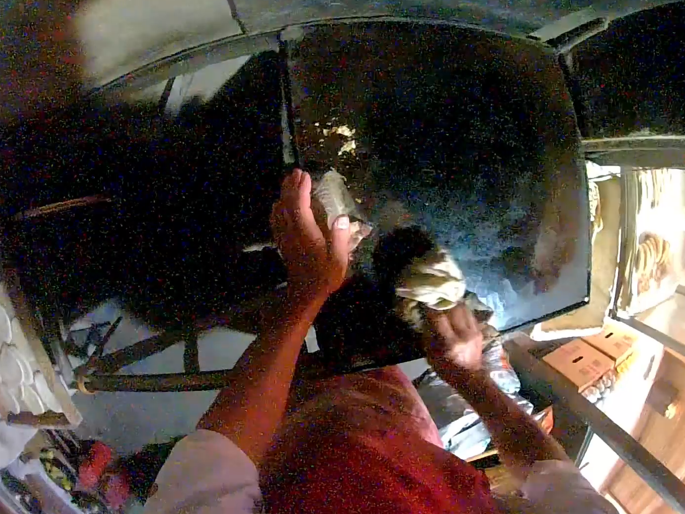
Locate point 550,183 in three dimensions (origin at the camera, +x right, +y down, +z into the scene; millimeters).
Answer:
(407, -147, 483)

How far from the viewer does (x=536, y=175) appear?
0.480 metres

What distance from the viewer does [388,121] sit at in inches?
17.42

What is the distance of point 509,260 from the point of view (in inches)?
19.58

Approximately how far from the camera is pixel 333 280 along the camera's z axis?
1.289ft

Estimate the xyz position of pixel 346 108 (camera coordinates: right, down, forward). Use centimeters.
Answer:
(0.6, -23.3, 43.7)

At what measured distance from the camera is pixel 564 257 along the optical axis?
0.510 metres

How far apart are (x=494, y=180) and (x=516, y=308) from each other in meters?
0.247

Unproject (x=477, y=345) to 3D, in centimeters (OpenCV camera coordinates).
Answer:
(20.9, 13.7, 42.5)

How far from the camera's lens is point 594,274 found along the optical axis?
775 mm

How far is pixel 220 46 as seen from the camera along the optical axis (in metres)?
0.423

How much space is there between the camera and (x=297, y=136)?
444 millimetres

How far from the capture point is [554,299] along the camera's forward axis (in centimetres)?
52.2
